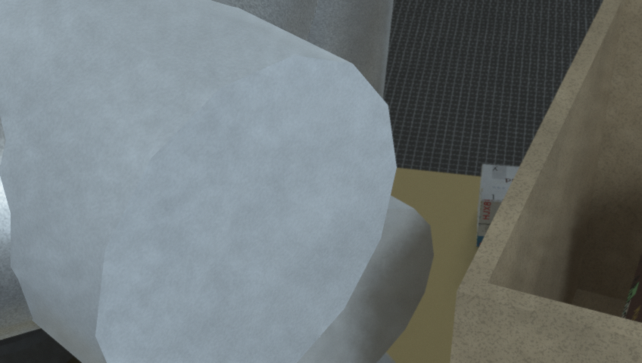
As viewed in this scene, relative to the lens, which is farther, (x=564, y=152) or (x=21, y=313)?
(x=564, y=152)

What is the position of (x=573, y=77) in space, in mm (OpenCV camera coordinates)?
(124, -51, 591)

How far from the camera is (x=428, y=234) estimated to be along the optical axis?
601 mm

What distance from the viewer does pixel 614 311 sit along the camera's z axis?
0.78 metres

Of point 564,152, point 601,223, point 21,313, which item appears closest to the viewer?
point 21,313

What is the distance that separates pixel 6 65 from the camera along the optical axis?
11.31 inches

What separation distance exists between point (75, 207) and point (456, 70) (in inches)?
96.61

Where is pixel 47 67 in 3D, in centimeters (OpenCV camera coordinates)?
(-6.4, -2.7, 28.2)

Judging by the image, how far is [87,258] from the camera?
0.858 ft

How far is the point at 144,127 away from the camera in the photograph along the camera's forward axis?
261mm

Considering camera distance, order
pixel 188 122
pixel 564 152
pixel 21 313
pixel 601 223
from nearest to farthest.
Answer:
pixel 188 122, pixel 21 313, pixel 564 152, pixel 601 223

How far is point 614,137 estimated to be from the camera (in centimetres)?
72.6

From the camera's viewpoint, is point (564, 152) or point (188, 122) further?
point (564, 152)

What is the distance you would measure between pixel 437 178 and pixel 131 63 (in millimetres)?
648

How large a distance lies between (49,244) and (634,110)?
50.8cm

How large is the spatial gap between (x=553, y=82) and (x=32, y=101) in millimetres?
2436

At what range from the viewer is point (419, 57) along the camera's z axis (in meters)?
2.73

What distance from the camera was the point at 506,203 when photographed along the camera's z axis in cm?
50.2

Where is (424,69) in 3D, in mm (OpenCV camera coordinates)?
(231, -251, 2683)

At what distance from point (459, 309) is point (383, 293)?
13.7cm

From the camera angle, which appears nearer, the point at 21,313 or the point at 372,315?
the point at 21,313

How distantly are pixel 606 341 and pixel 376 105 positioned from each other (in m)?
0.18

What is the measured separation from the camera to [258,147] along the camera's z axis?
0.28 m
